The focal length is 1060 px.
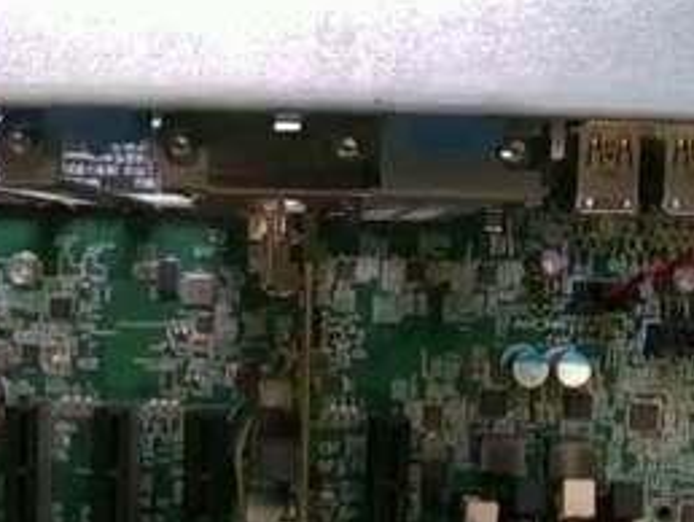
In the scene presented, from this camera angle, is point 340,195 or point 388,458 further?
point 388,458

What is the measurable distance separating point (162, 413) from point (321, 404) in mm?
36

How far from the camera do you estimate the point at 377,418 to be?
0.241 metres

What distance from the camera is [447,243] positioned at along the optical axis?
245 mm

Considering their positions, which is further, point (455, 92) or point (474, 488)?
point (474, 488)

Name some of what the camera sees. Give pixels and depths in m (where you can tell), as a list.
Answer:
- green motherboard [63,329]: 0.239 m
- gpu [286,464]

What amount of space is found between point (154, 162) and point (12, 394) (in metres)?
0.126

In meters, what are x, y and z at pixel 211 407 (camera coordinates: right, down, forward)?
(-0.031, 0.033, 0.240)

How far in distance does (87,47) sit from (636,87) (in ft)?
0.153

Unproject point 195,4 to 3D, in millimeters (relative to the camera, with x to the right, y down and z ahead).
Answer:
(-13, -22, 89)

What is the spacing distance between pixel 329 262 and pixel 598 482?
7.8cm

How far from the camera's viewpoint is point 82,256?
239 mm

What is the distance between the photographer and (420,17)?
3.56 inches

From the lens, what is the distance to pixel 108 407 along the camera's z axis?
0.235 m

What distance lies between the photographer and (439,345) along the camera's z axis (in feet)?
0.803

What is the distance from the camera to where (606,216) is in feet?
0.805

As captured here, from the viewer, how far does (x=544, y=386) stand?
0.804 feet
